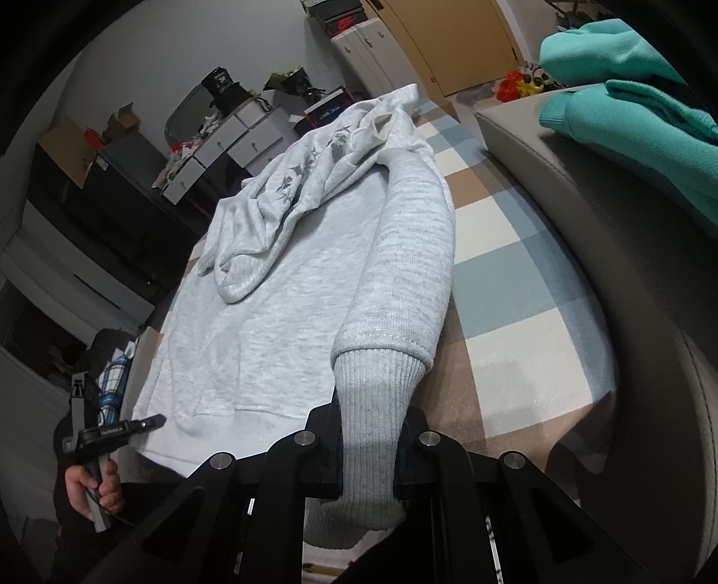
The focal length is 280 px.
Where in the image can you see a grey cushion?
[605, 251]

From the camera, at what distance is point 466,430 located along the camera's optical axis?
140 millimetres

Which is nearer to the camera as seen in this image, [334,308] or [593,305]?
[593,305]

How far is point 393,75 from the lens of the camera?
3.389 ft

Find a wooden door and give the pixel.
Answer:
(440, 40)

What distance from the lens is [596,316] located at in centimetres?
13.0

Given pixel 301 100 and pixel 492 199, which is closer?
pixel 492 199

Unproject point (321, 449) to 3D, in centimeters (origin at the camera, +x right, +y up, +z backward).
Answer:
(-1.4, -4.5, -7.9)

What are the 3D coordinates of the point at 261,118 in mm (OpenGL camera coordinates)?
(-590, 1083, -1226)

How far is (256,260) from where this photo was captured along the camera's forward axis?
30.5 cm

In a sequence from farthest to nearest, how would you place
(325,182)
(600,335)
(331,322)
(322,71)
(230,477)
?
(322,71), (325,182), (331,322), (600,335), (230,477)

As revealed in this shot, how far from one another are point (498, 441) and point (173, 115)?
2.366 metres

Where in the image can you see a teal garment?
[637,117]

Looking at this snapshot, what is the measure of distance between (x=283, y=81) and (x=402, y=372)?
5.937ft

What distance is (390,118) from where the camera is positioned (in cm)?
34.0

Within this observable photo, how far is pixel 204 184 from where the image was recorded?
1676 mm

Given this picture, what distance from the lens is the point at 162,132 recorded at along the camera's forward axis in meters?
1.373

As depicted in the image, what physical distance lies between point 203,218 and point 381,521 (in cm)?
220.7

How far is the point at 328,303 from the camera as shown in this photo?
230mm

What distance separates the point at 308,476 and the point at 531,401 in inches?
4.98
